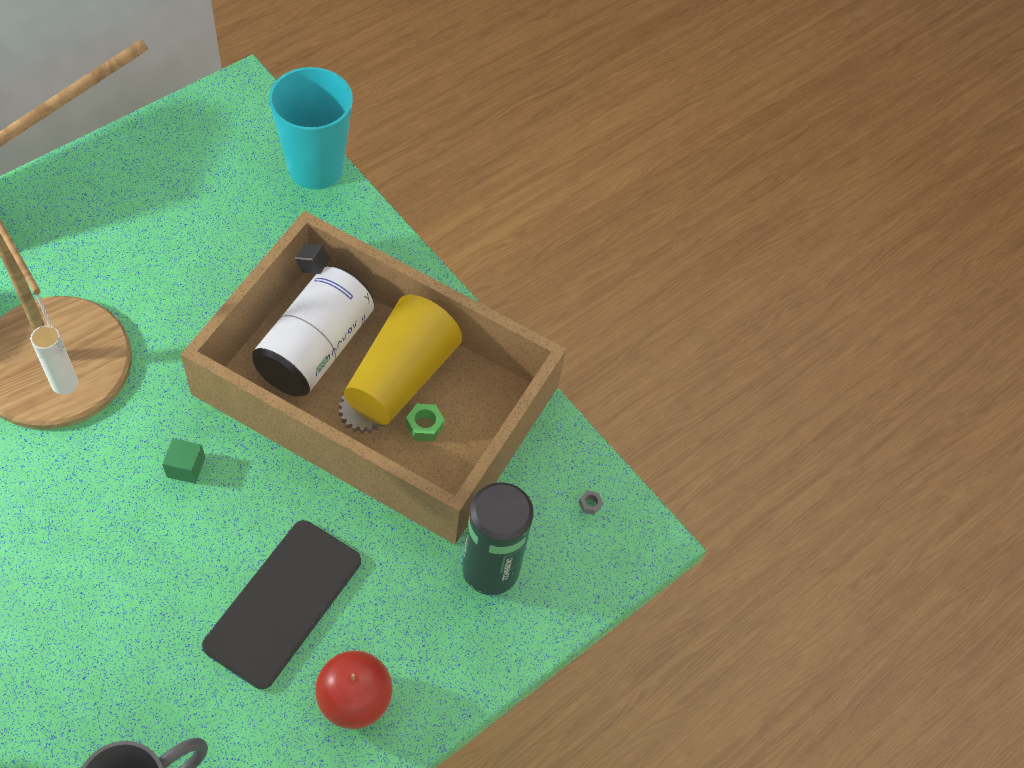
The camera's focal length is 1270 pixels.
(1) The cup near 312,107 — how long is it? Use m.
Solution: 0.12
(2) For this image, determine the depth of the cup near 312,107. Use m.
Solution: 1.35
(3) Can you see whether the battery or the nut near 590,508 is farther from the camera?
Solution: nut
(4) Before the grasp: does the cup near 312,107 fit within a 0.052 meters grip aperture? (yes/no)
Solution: No
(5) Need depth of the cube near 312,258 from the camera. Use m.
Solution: 1.23
